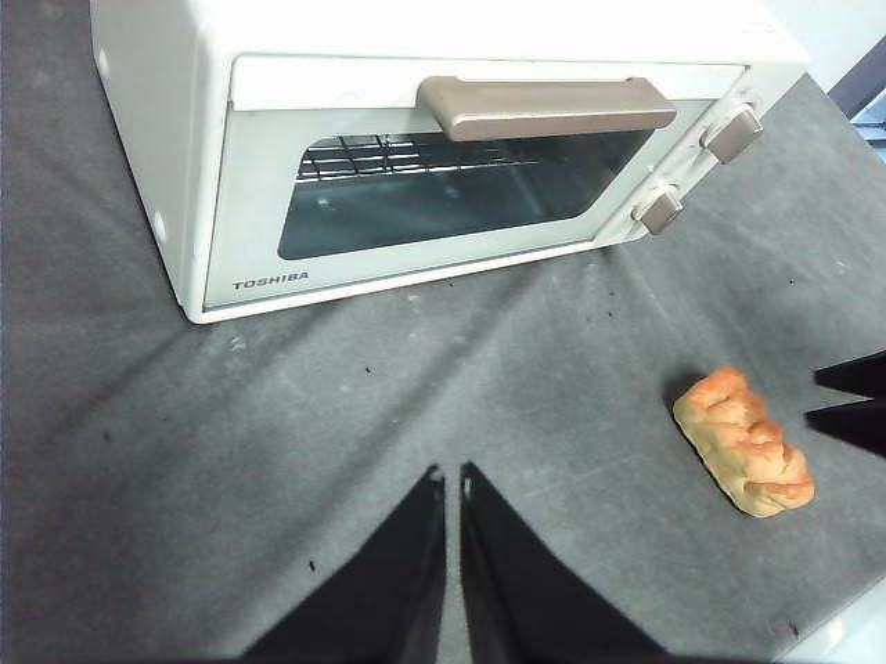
The beige handle, compared to the bread, appears on the left side in the image.
Toward the beige handle, the bread must move in the image in this vertical direction: up.
versus the bread, the beige handle in camera depth: closer
